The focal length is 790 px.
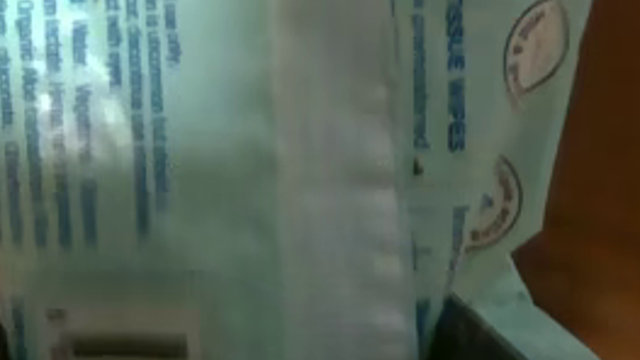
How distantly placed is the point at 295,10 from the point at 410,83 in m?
0.02

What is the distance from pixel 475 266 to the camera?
0.10 meters

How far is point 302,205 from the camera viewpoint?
0.08 meters

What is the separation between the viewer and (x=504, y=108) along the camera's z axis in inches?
3.49

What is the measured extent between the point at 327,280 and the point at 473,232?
0.073 feet

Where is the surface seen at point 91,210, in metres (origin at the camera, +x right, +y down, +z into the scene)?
(-0.022, 0.003, 0.075)

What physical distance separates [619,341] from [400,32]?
63 millimetres

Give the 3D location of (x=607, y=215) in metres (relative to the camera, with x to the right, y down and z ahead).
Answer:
(0.039, 0.004, 0.117)

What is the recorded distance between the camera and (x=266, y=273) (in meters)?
0.08

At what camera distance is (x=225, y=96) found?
74 mm

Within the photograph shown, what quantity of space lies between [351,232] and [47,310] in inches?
1.23

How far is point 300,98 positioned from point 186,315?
2.5cm

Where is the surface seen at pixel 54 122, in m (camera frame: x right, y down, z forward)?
(-0.025, -0.005, 0.072)

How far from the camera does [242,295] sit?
8.0 cm

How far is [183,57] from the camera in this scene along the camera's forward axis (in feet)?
0.24

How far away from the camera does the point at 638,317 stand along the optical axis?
120 mm

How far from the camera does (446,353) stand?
0.285 ft

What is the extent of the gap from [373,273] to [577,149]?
4.6 cm
